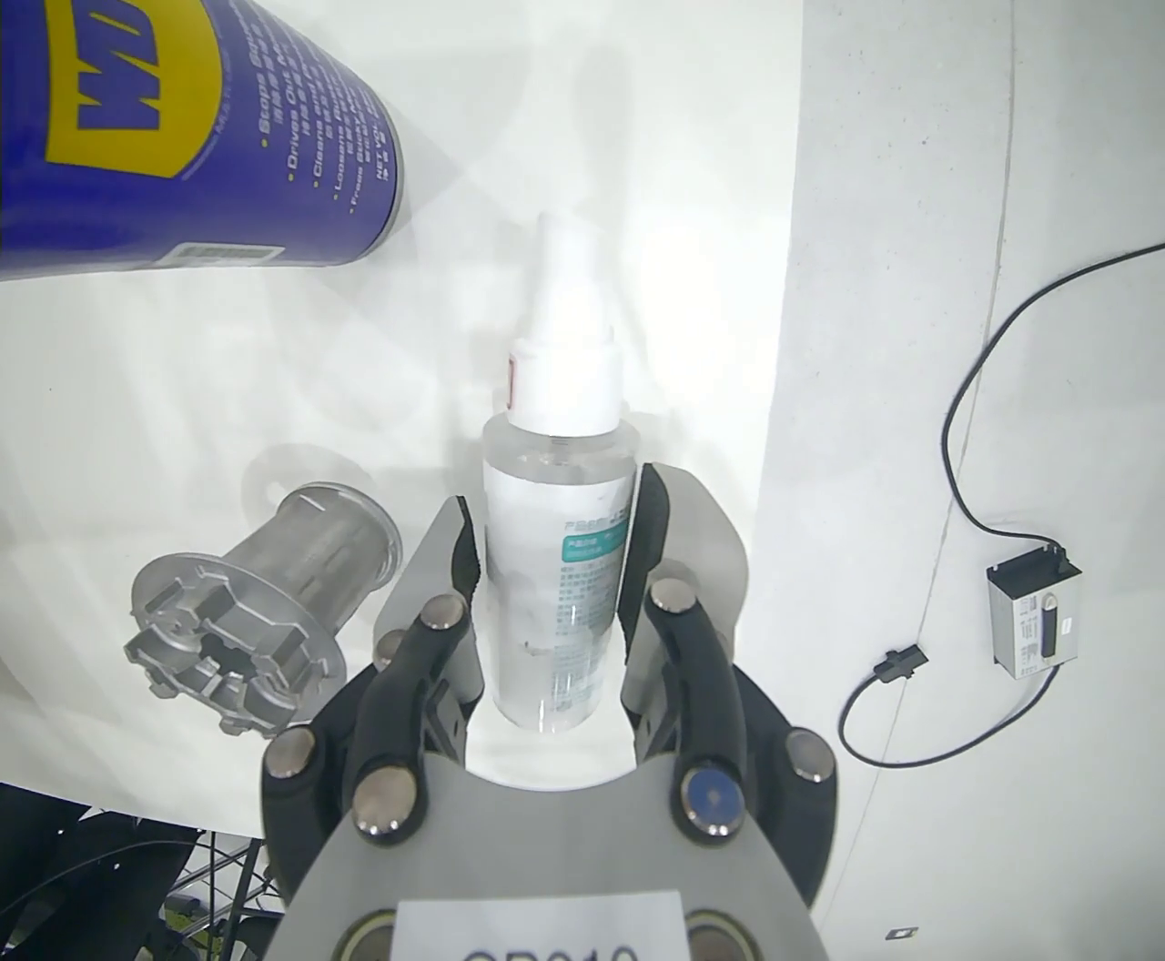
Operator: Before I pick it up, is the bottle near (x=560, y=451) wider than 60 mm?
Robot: No
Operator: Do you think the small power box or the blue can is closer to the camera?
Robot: The blue can
